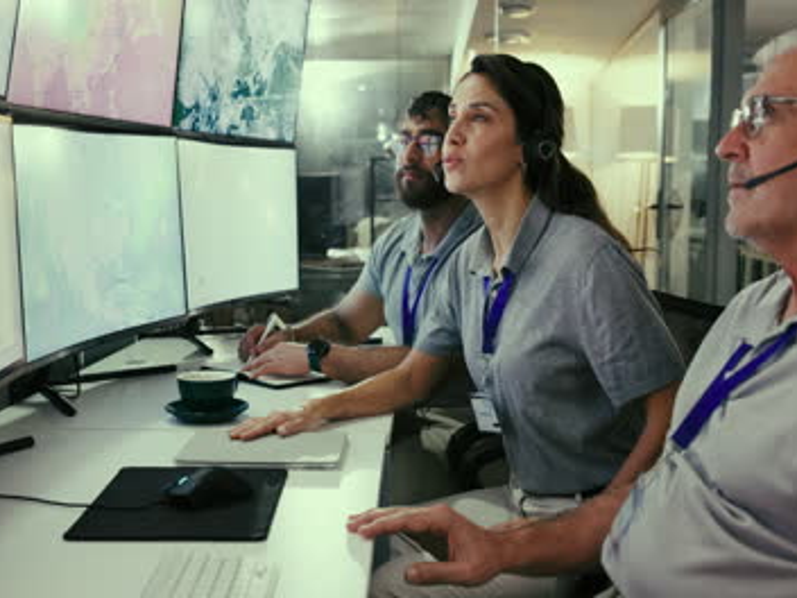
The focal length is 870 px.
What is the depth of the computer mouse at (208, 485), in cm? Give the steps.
Edge pixels: (163, 497), (250, 483)
True size ≈ 11.4 cm
Apparent size = √((250 - 163)² + (497 - 483)²) = 88 px
Depth = focal length · true size / apparent size = 870 · 11.4 / 88 = 112.7 cm
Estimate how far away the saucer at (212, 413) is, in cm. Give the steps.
Edge pixels: (165, 410), (248, 408)
True size ≈ 15.0 cm
Apparent size = √((248 - 165)² + (410 - 408)²) = 83 px
Depth = focal length · true size / apparent size = 870 · 15.0 / 83 = 157.2 cm
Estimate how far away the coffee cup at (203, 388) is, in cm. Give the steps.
Edge pixels: (177, 390), (236, 390)
True size ≈ 10.6 cm
Apparent size = 236 - 177 = 59 px
Depth = focal length · true size / apparent size = 870 · 10.6 / 59 = 156.3 cm
